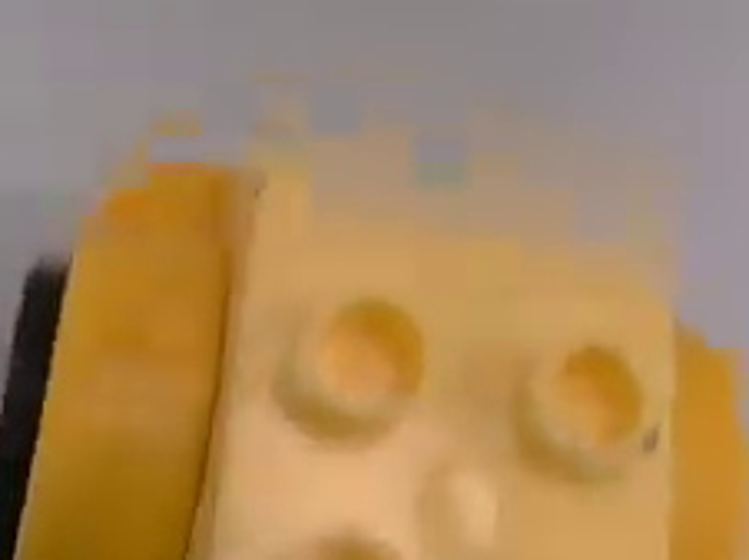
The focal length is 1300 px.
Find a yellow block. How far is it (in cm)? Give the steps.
Position in the image: (429, 555)
Endpoints: (212, 442), (666, 522)
Span in pixels = √((666 - 212)² + (522 - 442)²) = 461 px
Actual span ≈ 3.1 cm
Depth = focal length · actual span / span in pixels = 1300 · 3.1 / 461 = 8.7 cm
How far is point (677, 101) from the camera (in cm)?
15.4
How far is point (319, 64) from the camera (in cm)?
14.2
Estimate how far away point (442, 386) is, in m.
0.09
